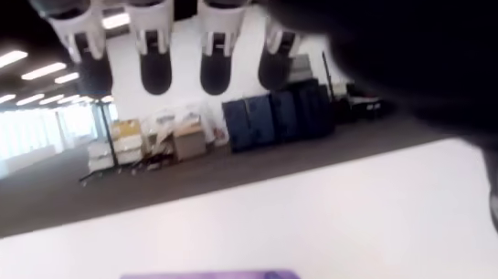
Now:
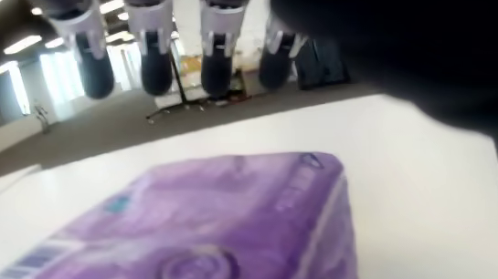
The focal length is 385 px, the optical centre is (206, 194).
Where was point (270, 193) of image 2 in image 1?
out of view
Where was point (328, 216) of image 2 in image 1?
out of view
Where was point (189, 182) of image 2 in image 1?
out of view
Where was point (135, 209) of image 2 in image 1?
out of view
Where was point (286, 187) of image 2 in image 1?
out of view
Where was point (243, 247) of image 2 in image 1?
out of view
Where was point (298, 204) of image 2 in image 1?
out of view
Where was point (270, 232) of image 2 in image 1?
out of view
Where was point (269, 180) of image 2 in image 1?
out of view
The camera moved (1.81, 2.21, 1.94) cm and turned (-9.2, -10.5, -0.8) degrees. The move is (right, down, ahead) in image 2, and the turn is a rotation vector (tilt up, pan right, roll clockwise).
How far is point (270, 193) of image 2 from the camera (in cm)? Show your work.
Same point in image 1: out of view, so can't triangulate
Estimated depth ≈ 11.0 cm
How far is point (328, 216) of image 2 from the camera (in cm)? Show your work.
Same point in image 1: out of view, so can't triangulate
Estimated depth ≈ 10.7 cm
